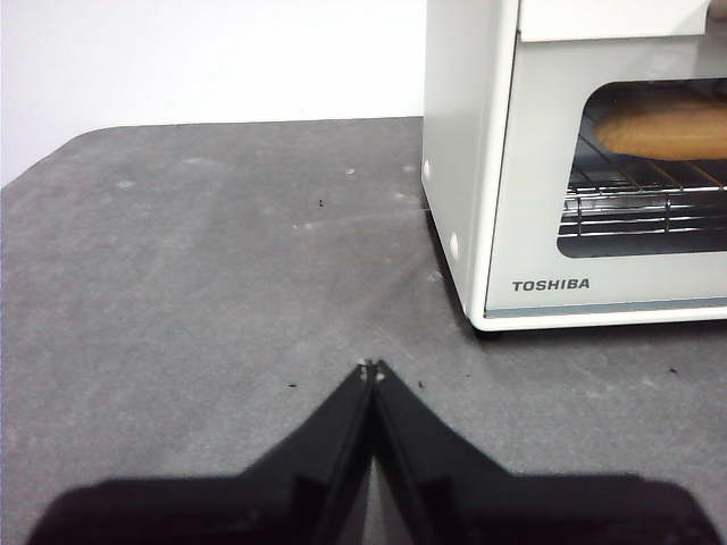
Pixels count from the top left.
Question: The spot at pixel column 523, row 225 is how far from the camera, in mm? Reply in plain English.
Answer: Relative to the camera, the spot at pixel column 523, row 225 sits at a depth of 254 mm.

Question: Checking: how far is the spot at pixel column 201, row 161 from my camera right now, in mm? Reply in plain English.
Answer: In camera coordinates, the spot at pixel column 201, row 161 has a depth of 587 mm.

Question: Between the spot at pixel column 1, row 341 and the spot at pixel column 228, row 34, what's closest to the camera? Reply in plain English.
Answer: Between the spot at pixel column 1, row 341 and the spot at pixel column 228, row 34, the lens is nearest to the spot at pixel column 1, row 341.

